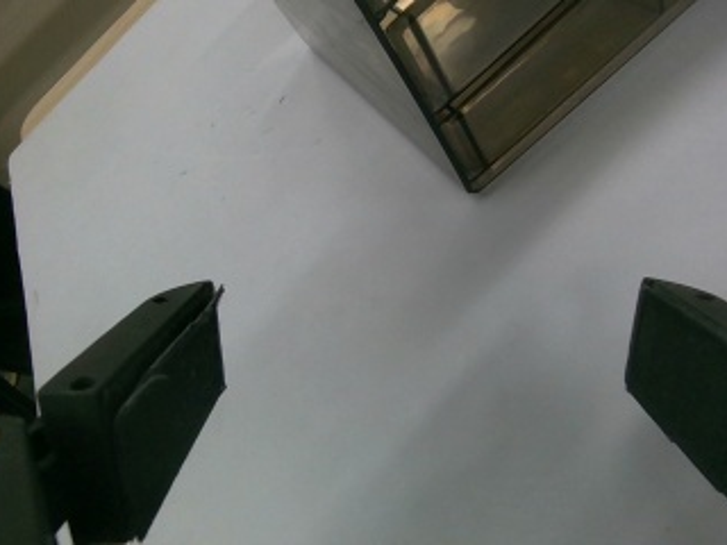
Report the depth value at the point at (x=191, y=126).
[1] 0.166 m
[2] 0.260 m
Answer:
[2] 0.260 m
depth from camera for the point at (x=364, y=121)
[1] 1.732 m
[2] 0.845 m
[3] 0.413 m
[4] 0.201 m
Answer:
[4] 0.201 m
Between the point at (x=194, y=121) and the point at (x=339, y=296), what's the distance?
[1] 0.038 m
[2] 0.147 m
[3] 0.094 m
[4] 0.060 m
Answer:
[2] 0.147 m
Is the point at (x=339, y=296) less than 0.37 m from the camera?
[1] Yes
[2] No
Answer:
[1] Yes
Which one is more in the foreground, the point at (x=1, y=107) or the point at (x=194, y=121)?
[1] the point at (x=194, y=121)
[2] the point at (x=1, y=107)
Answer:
[1] the point at (x=194, y=121)
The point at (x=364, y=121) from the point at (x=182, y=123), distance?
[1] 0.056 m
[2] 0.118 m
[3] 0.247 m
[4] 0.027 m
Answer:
[2] 0.118 m
